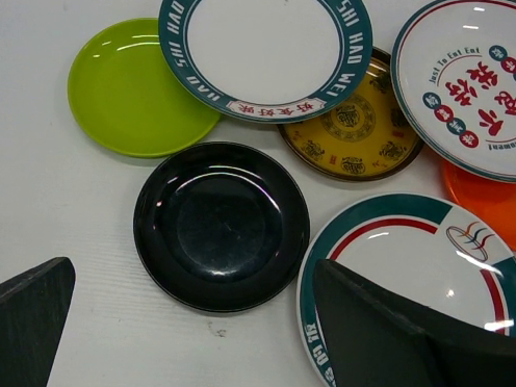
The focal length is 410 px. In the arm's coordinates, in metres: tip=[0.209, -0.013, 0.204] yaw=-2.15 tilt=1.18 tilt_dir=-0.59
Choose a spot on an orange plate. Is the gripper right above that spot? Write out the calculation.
Orange plate: at (504, 208)
Going straight down, the gripper lands at: (192, 308)
Offset right in the image ≈ 0.285 m
Offset up in the image ≈ 0.093 m
Image right, in the arm's axes = (cos(yaw), sin(yaw)) = (cos(-2.15), sin(-2.15)) = (-0.547, -0.837)
Image up, in the arm's axes = (-sin(yaw), cos(yaw)) = (0.837, -0.547)
Move = offset right · image right + offset up · image up = 0.285 · (-0.547, -0.837) + 0.093 · (0.837, -0.547) = (-0.078, -0.289) m
Target = tip + move = (0.209, -0.013) + (-0.078, -0.289) = (0.131, -0.302) m
Length of the move = √((-0.078)² + (-0.289)²) = 0.299 m
Lined up (within 0.02 m)? 0.299 ≥ 0.02, so no
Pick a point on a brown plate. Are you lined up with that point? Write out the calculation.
Brown plate: at (337, 135)
Going straight down, the gripper lands at: (192, 308)
Offset right in the image ≈ 0.135 m
Offset up in the image ≈ 0.164 m
Image right, in the arm's axes = (cos(yaw), sin(yaw)) = (cos(-2.15), sin(-2.15)) = (-0.547, -0.837)
Image up, in the arm's axes = (-sin(yaw), cos(yaw)) = (0.837, -0.547)
Move = offset right · image right + offset up · image up = 0.135 · (-0.547, -0.837) + 0.164 · (0.837, -0.547) = (0.063, -0.203) m
Target = tip + move = (0.209, -0.013) + (0.063, -0.203) = (0.272, -0.216) m
Length of the move = √(0.063² + (-0.203)²) = 0.213 m
Lined up (within 0.02 m)? 0.213 ≥ 0.02, so no
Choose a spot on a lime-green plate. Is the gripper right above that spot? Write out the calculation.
Lime-green plate: at (134, 88)
Going straight down, the gripper lands at: (192, 308)
Offset right in the image ≈ -0.060 m
Offset up in the image ≈ 0.208 m
Image right, in the arm's axes = (cos(yaw), sin(yaw)) = (cos(-2.15), sin(-2.15)) = (-0.547, -0.837)
Image up, in the arm's axes = (-sin(yaw), cos(yaw)) = (0.837, -0.547)
Move = offset right · image right + offset up · image up = -0.060 · (-0.547, -0.837) + 0.208 · (0.837, -0.547) = (0.207, -0.064) m
Target = tip + move = (0.209, -0.013) + (0.207, -0.064) = (0.416, -0.077) m
Length of the move = √(0.207² + (-0.064)²) = 0.217 m
Lined up (within 0.02 m)? 0.217 ≥ 0.02, so no
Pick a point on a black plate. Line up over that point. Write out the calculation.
Black plate: at (223, 224)
Going straight down, the gripper lands at: (192, 308)
Offset right in the image ≈ 0.025 m
Offset up in the image ≈ 0.073 m
Image right, in the arm's axes = (cos(yaw), sin(yaw)) = (cos(-2.15), sin(-2.15)) = (-0.547, -0.837)
Image up, in the arm's axes = (-sin(yaw), cos(yaw)) = (0.837, -0.547)
Move = offset right · image right + offset up · image up = 0.025 · (-0.547, -0.837) + 0.073 · (0.837, -0.547) = (0.047, -0.061) m
Target = tip + move = (0.209, -0.013) + (0.047, -0.061) = (0.256, -0.074) m
Length of the move = √(0.047² + (-0.061)²) = 0.077 m
Lined up to begin with (within 0.02 m)? 0.077 ≥ 0.02, so no
